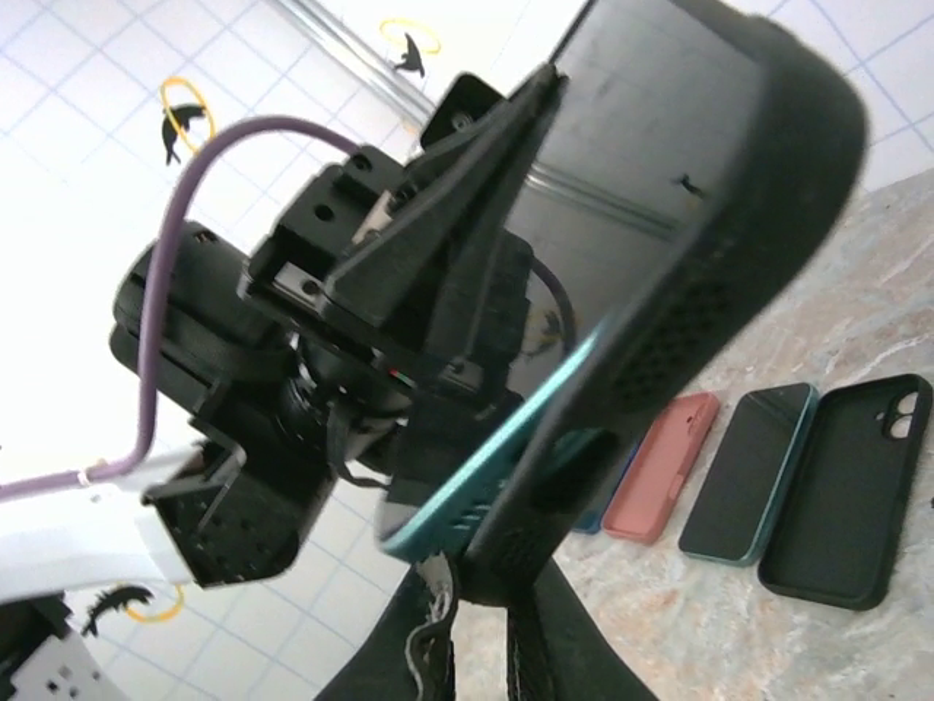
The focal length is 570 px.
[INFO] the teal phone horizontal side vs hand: right
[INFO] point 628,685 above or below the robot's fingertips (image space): below
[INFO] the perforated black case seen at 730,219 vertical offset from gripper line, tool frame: 0.06 m up
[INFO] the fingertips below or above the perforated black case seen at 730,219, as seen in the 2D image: below
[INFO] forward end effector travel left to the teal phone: 0.26 m
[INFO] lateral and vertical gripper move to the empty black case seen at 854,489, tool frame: 0.22 m right, 0.15 m down
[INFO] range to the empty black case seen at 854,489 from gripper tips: 0.33 m
